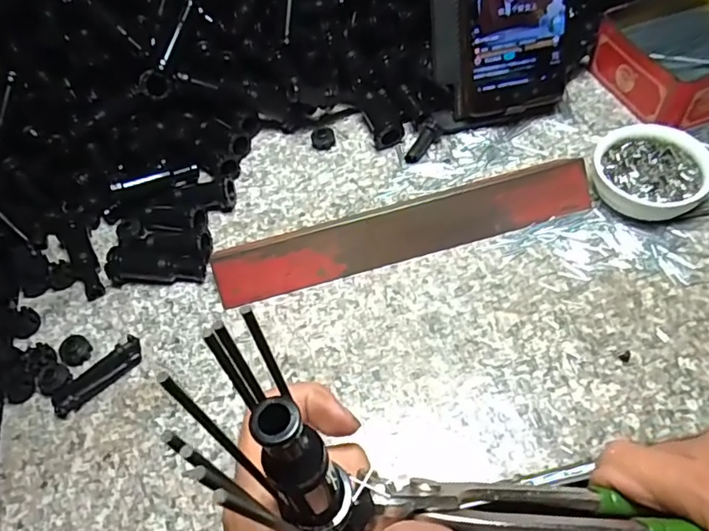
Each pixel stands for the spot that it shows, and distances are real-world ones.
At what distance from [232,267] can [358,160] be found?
0.464 ft

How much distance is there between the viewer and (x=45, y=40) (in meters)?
0.43

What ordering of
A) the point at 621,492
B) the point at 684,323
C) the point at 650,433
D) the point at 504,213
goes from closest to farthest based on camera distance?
the point at 621,492 → the point at 650,433 → the point at 684,323 → the point at 504,213

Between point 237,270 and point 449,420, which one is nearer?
point 449,420

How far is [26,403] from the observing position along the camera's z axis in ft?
1.15

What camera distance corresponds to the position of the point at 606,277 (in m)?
0.37

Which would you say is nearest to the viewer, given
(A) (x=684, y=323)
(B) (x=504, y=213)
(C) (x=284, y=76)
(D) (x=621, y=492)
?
(D) (x=621, y=492)

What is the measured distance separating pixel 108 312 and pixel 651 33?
0.46 metres

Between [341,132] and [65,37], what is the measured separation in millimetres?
234

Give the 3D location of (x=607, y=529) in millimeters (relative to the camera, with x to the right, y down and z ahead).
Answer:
(88, 92, 202)

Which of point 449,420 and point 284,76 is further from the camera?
point 284,76

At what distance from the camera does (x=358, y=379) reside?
1.121ft

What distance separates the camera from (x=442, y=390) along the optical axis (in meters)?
0.33

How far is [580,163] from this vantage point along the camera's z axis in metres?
0.40

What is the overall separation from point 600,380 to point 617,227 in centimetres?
11.4

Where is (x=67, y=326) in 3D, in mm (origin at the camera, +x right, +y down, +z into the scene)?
(-197, 42, 382)

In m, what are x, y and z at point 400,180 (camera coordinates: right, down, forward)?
(0.034, -0.065, 0.432)

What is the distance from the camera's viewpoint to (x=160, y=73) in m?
0.44

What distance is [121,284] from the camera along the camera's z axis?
396 mm

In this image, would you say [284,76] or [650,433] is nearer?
[650,433]

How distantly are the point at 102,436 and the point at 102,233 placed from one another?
0.16 m

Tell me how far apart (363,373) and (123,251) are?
0.653ft

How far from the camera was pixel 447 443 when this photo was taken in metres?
0.32
